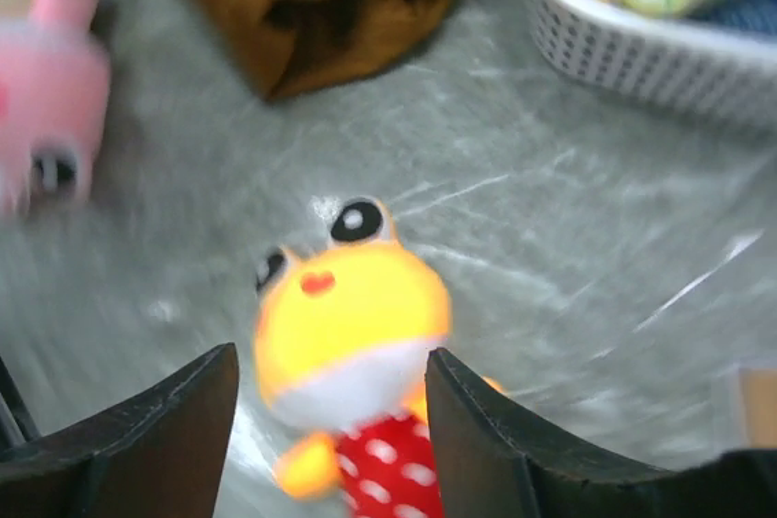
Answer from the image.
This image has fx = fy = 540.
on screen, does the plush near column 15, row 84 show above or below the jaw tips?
above
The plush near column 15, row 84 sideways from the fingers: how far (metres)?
left by 0.184 m
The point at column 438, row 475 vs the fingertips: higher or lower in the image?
lower
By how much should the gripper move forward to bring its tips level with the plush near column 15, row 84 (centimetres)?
19.9 cm
